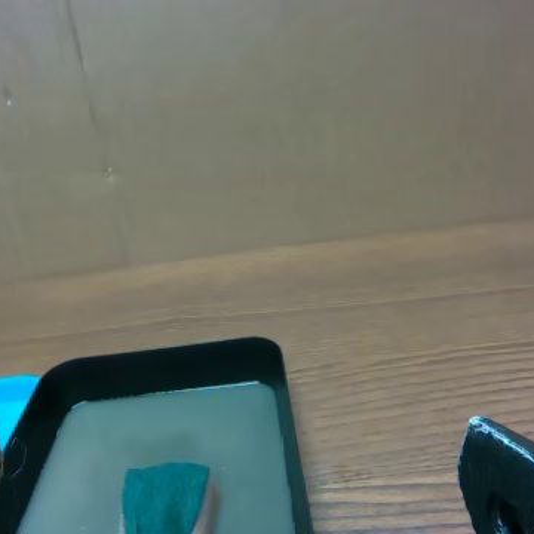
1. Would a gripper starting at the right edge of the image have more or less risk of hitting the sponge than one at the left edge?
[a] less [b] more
[a]
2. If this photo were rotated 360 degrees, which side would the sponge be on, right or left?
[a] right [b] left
[b]
